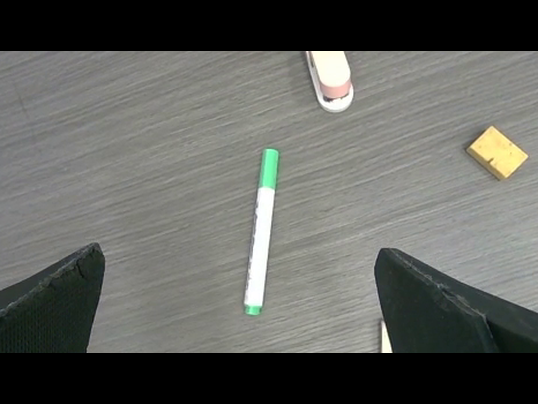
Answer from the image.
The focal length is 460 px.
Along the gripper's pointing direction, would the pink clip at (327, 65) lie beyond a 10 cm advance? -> Yes.
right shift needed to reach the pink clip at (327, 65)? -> Yes.
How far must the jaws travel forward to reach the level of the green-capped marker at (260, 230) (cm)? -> 11.2 cm.
